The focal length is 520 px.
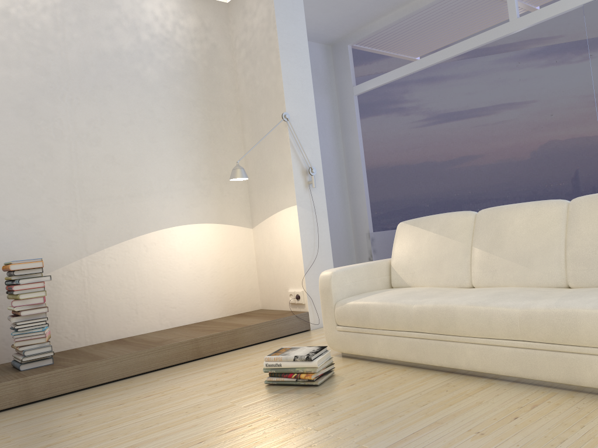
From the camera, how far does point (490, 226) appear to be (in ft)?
10.4

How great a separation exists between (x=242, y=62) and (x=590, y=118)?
7911 millimetres

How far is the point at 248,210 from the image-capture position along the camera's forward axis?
501cm

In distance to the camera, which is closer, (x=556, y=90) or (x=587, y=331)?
(x=587, y=331)

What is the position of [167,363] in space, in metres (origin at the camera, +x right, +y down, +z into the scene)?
(-0.92, 0.97, 3.61)

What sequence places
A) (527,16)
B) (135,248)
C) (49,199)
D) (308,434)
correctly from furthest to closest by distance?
(527,16) > (135,248) > (49,199) > (308,434)

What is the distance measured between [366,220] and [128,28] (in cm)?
413

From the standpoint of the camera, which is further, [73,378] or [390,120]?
[390,120]

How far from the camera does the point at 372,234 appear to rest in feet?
24.1

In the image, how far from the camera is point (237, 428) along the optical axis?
2260mm

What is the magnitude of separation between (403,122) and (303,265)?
22.6 ft

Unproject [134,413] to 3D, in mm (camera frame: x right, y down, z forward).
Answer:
(-841, 970, 2650)

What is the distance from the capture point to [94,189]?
13.5 ft

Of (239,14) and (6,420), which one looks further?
(239,14)

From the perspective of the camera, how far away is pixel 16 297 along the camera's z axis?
10.9ft

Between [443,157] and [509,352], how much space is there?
8433mm

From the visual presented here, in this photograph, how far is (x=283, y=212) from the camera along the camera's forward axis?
15.2ft

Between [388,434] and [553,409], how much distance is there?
68cm

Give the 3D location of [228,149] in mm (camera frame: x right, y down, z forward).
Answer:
(-676, -709, 4931)

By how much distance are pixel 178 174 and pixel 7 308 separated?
1750 mm

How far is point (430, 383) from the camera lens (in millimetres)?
2592

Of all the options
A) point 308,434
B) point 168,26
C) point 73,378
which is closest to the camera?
point 308,434

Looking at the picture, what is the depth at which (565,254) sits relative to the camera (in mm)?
2811
